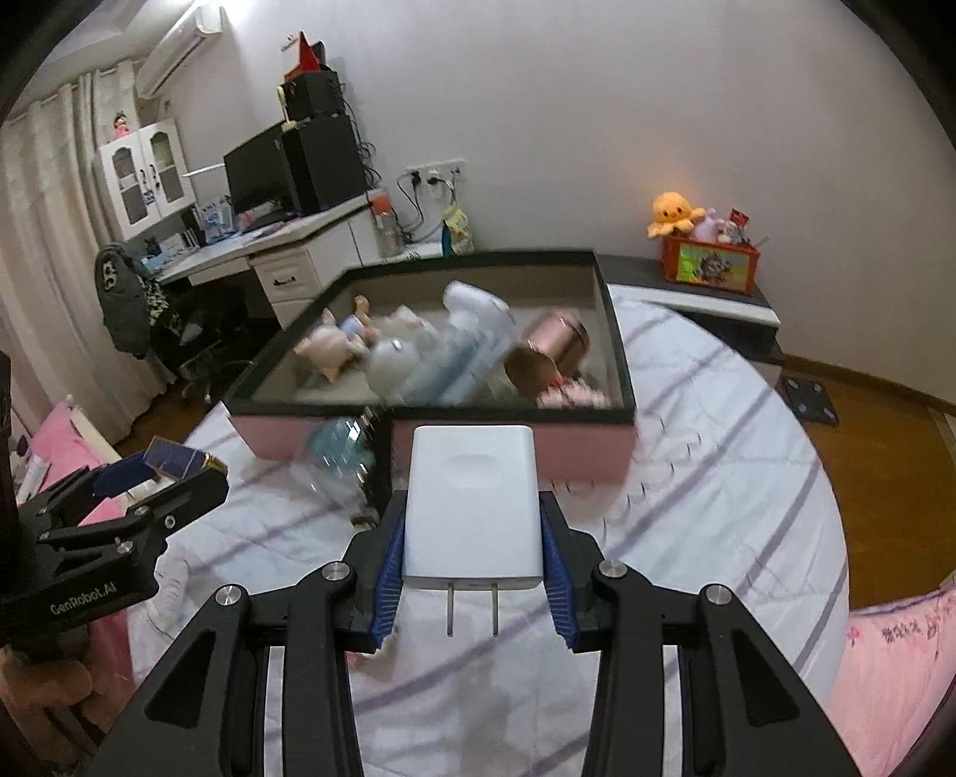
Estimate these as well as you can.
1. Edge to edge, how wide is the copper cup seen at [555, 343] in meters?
0.043
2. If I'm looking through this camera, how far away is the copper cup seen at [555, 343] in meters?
0.245
